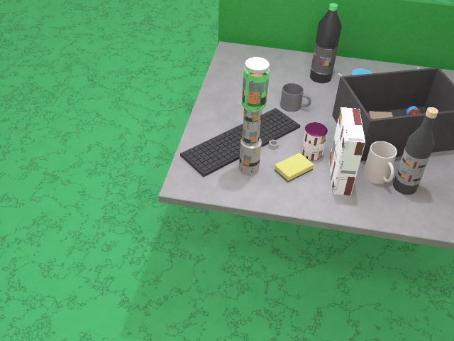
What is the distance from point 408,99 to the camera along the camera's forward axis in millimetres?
1987

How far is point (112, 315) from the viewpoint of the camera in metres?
2.041

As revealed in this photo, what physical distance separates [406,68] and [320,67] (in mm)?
418

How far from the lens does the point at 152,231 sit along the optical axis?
7.717ft

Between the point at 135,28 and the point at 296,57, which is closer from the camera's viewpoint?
the point at 296,57

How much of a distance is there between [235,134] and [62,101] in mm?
1565

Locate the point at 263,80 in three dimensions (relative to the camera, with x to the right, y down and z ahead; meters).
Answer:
(0.101, -0.248, 1.472)

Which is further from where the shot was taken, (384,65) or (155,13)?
(155,13)

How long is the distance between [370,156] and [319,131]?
18.0 cm

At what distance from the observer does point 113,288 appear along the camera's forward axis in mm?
2128

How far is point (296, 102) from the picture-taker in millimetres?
1956

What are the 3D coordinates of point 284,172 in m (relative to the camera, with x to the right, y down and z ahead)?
(0.182, 0.006, 1.699)

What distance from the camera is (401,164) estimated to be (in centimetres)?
163.4

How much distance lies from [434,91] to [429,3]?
0.398m

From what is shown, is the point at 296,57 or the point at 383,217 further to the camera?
the point at 296,57

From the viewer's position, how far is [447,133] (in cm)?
178.7

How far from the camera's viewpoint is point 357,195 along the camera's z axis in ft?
5.483
